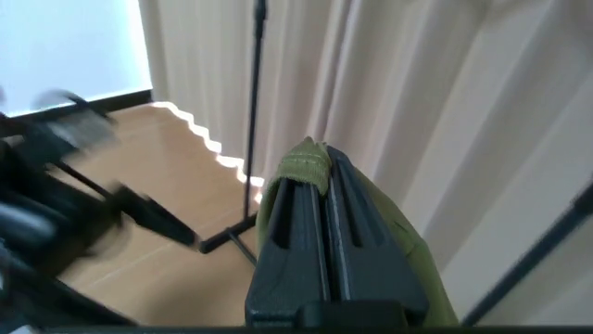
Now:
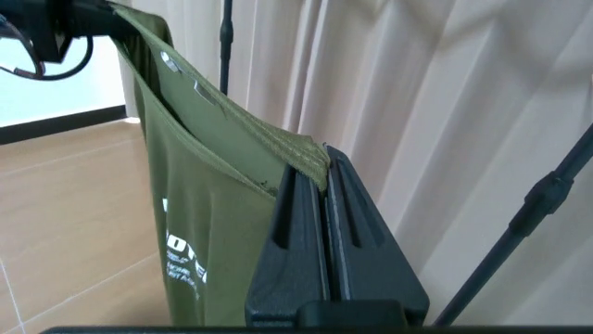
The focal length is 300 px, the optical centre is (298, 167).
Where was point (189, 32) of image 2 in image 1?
[216, 13]
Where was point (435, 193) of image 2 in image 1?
[476, 174]
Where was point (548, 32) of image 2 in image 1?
out of view
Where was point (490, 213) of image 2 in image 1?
[536, 195]
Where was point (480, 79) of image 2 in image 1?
[535, 52]
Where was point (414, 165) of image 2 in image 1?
[455, 145]
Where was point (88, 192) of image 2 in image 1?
[118, 175]
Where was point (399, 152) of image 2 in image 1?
[438, 132]
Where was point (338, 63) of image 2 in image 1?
[374, 40]
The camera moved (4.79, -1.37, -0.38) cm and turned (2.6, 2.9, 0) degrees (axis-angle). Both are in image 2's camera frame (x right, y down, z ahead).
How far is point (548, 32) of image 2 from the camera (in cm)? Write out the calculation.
Match in image 1: out of view, so can't triangulate
Depth by eye ≈ 47.5 cm
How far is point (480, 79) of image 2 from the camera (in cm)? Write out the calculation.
Match in image 1: (535, 52)
Lens distortion: small
Corrected for the turn = (535, 52) rotated by (-2.6, -2.9, 0) degrees = (508, 71)
Parallax in x = 508 − 480 = 28 px
Pixels from centre = 508 − 298 = 210 px
Depth = (focal length × move right − pixels from centre × move ahead) ÷ parallax = (300 × 4.79 − 210 × (-0.38)) ÷ 28 = (1437 − (-79.8)) ÷ 28 = 1516.8 ÷ 28 = 54.2 cm
